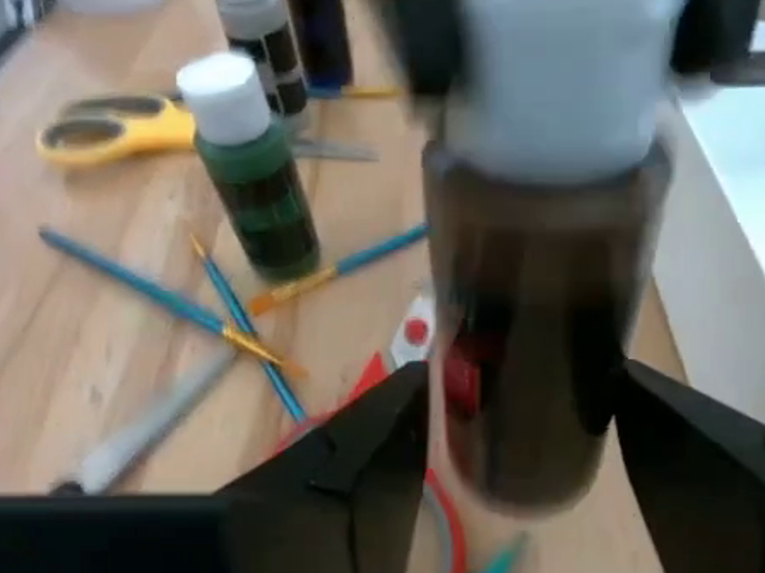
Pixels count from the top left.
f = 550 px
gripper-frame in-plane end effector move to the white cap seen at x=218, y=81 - 3.6 in to the left, then 2.2 in up
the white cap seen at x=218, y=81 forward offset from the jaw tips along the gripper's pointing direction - 3.9 in
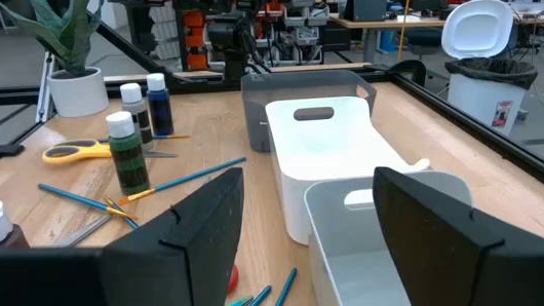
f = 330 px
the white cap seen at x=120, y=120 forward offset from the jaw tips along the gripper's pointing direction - 9.6 in
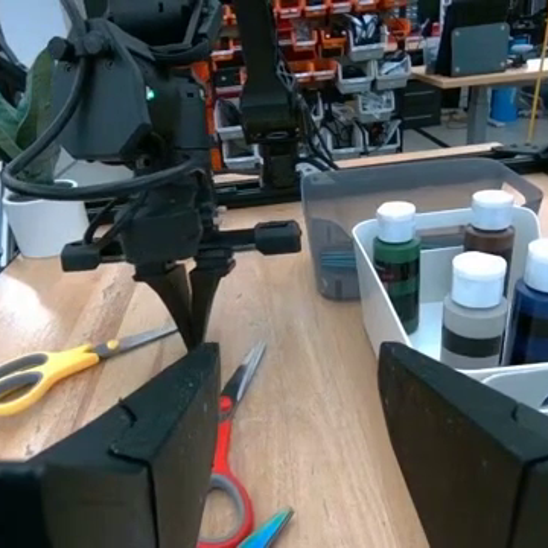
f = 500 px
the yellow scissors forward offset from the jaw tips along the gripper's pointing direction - 8.6 in
